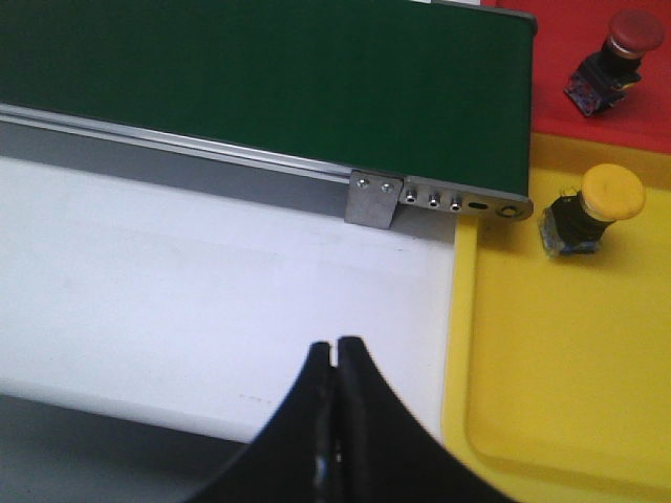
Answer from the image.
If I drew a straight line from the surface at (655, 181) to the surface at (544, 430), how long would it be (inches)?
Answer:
A string stretched from the surface at (655, 181) to the surface at (544, 430) would measure 8.4 inches.
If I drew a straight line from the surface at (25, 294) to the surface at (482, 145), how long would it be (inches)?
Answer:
A string stretched from the surface at (25, 294) to the surface at (482, 145) would measure 12.4 inches.
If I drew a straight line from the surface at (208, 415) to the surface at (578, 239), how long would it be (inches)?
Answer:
A string stretched from the surface at (208, 415) to the surface at (578, 239) would measure 10.4 inches.
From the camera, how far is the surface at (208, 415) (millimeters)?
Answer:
The surface at (208, 415) is at a depth of 320 millimeters.
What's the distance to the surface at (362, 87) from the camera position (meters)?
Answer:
The z-distance from the camera to the surface at (362, 87) is 0.344 meters.
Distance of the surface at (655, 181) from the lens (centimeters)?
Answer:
From the viewpoint of this photo, the surface at (655, 181) is 39.8 centimeters away.
